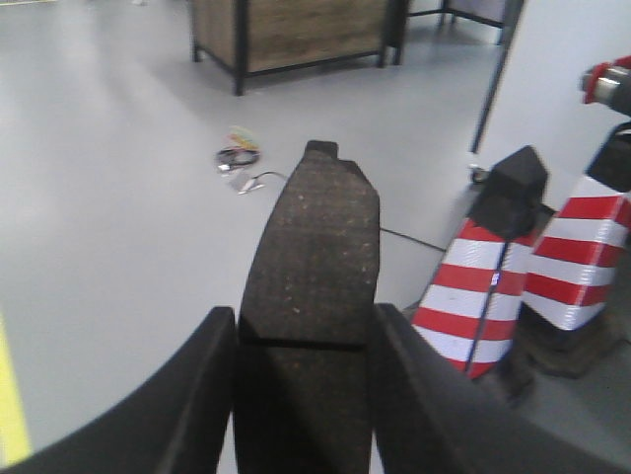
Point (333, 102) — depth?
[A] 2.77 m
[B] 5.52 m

[A]

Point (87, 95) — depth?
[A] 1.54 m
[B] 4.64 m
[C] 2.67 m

[C]

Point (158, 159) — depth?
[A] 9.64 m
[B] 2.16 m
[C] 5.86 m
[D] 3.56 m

[B]

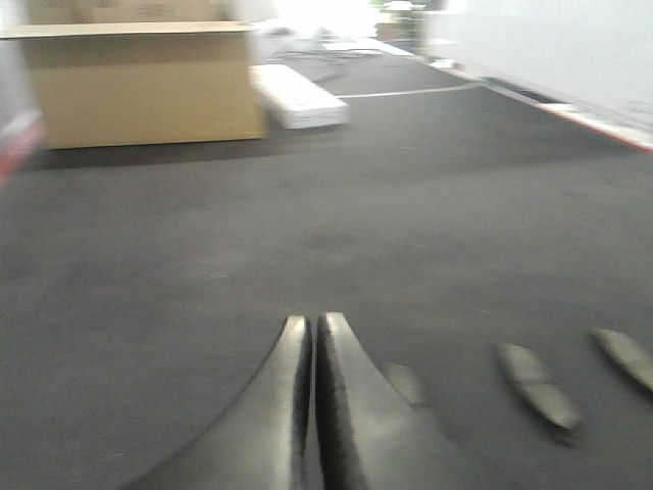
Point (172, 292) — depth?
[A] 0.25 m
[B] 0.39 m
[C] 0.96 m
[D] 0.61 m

[D]

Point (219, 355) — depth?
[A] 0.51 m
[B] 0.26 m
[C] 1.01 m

[A]

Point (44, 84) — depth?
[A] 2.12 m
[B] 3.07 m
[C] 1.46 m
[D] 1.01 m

[D]

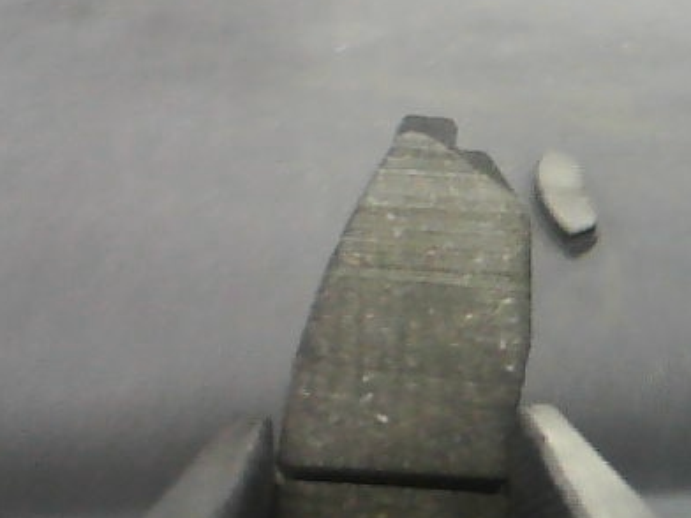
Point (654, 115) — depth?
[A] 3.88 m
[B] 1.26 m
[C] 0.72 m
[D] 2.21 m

[C]

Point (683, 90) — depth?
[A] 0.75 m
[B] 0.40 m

[A]

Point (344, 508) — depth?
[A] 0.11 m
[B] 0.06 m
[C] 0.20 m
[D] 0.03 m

[A]

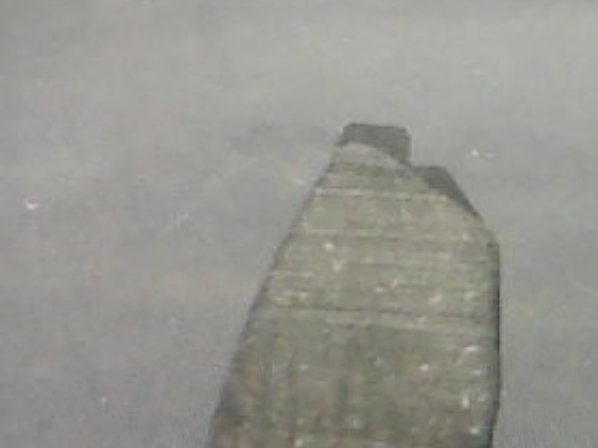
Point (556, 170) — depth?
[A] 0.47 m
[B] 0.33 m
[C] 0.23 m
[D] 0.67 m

[D]

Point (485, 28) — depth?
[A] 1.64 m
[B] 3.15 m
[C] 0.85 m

[C]

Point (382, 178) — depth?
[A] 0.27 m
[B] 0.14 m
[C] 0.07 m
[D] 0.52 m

[B]

